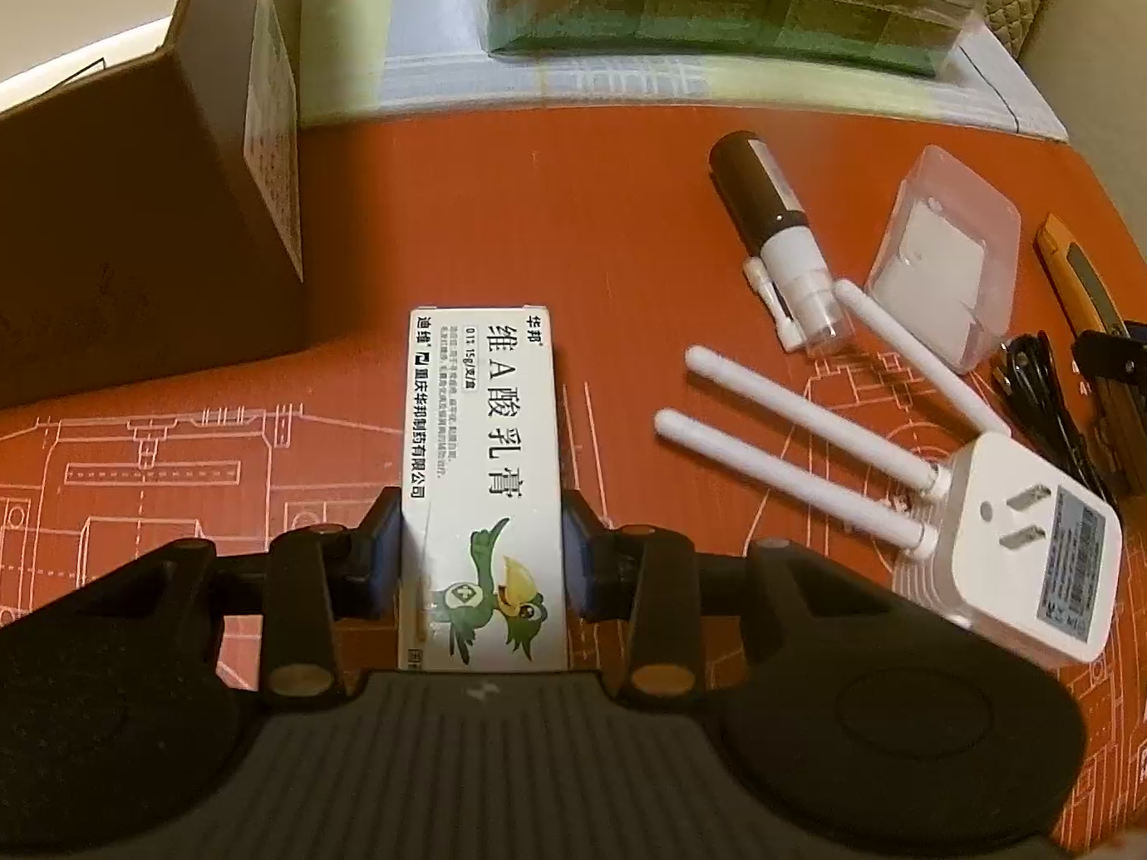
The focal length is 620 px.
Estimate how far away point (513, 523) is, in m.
0.138
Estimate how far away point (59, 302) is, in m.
0.146
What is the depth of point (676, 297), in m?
0.205
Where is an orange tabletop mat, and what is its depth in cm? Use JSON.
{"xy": [502, 223], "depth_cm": 22.1}
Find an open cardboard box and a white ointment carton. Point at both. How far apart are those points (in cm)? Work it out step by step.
Open cardboard box: at (86, 215), depth ≈ 12.2 cm
White ointment carton: at (481, 456), depth ≈ 14.6 cm
Difference across the image ≈ 10.9 cm
Depth difference = 14.6 - 12.2 = 2.4 cm
Total distance = √(difference across the image² + depth difference²) = √(10.9² + 2.4²) = 11.2 cm
